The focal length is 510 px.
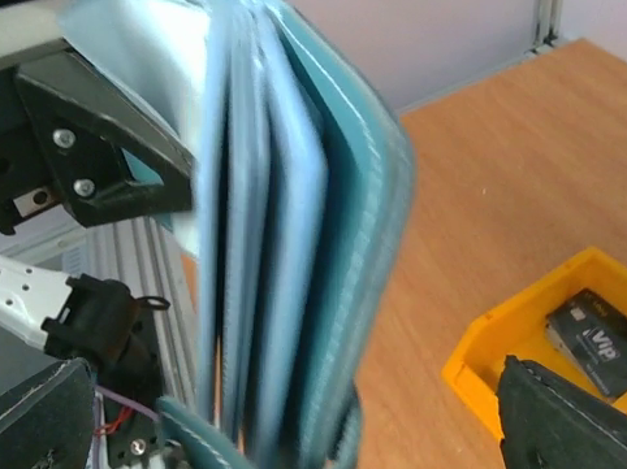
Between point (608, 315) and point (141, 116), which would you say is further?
point (608, 315)

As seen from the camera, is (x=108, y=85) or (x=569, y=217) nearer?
(x=108, y=85)

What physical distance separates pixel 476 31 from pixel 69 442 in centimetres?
86.4

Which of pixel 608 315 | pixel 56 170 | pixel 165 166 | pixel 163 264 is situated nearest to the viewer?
pixel 165 166

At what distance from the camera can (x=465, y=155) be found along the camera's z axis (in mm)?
698

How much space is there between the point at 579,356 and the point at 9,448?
485 mm

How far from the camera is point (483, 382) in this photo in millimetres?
457

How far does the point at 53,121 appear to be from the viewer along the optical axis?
173mm

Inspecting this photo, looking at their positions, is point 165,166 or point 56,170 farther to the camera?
point 56,170

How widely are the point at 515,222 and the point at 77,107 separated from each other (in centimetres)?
54.8

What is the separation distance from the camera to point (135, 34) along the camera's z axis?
0.425ft

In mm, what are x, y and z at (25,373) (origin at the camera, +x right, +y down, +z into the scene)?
(-355, 172, 621)

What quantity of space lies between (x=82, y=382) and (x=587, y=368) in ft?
1.525

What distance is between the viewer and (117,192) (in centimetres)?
18.8

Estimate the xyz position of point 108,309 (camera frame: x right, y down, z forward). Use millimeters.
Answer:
(-196, 72, 485)

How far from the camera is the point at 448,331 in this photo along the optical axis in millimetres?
541

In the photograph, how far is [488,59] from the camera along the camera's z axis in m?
0.854

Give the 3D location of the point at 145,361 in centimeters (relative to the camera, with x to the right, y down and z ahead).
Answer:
(-18.4, 13.8, 55.6)

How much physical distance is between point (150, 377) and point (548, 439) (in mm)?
544

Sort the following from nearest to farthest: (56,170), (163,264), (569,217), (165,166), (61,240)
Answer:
(165,166), (56,170), (569,217), (163,264), (61,240)

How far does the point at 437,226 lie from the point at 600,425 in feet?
1.883

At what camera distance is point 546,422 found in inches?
3.11

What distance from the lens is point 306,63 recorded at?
0.277 feet
